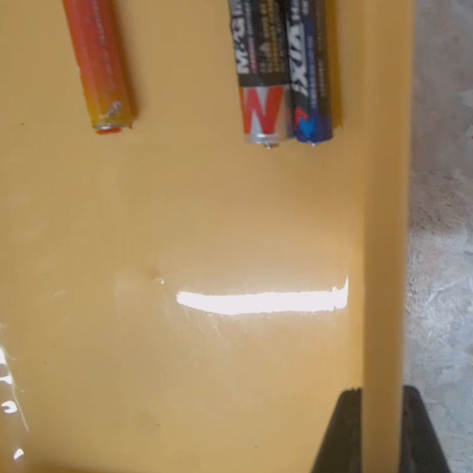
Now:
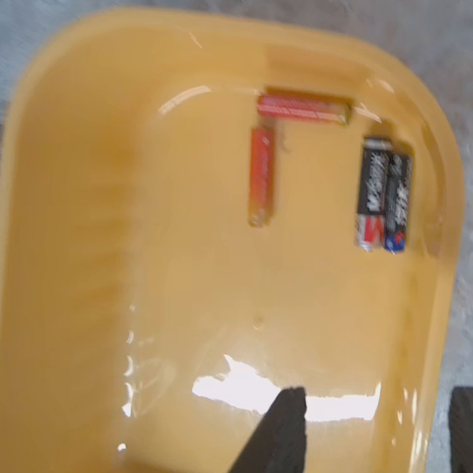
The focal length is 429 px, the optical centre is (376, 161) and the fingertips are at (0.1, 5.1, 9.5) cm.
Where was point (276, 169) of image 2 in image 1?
[122, 25]
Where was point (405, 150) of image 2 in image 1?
out of view
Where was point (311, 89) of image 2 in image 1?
out of view
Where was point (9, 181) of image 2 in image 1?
out of view
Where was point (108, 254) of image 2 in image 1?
out of view
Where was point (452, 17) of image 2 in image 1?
out of view
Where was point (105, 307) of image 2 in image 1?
out of view
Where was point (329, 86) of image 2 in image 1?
out of view
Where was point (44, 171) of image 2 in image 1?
out of view
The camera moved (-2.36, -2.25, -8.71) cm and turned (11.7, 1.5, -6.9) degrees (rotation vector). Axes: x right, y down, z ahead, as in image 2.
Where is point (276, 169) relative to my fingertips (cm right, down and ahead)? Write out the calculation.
Match in image 1: (122, 25)
Lens distortion: small
With the camera's turn undone = (122, 25) rotated by (-11.7, -1.5, 6.9) degrees = (132, 87)
Parallax in x = 132 - 276 = -144 px
Pixels from centre = 132 - 376 = -244 px
Depth = (focal length * move right - pixels from centre * move ahead) / parallax = (429 * (-2.36) - (-244) * (-8.71)) / (-144) = (-1012.44 - 2125.24) / (-144) = -3137.68 / (-144) = 21.8 cm
Right of the camera = (x - centre x) * depth / focal length = (276 - 376) * 21.8 / 429 = -5.1 cm
Down from the camera = (y - centre y) * depth / focal length = (169 - 161) * 21.8 / 429 = 0.4 cm
From the fingertips = (right, down, depth) - fingertips = (-5.1, 0.4, 21.8) - (0.1, 5.1, 9.5) = (-5.2, -4.7, 12.3) cm
Is that point where the fingertips would close? no
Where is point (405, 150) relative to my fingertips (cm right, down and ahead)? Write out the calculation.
Match in image 1: out of view, so can't triangulate
Estimated depth ≈ 20.2 cm
Right of the camera = (x - centre x) * depth / focal length = (405 - 376) * 20.2 / 429 = 1.4 cm
Down from the camera = (y - centre y) * depth / focal length = (150 - 161) * 20.2 / 429 = -0.5 cm
From the fingertips = (right, down, depth) - fingertips = (1.4, -0.5, 20.2) - (0.1, 5.1, 9.5) = (1.3, -5.6, 10.7) cm
Is that point where the fingertips would close? no
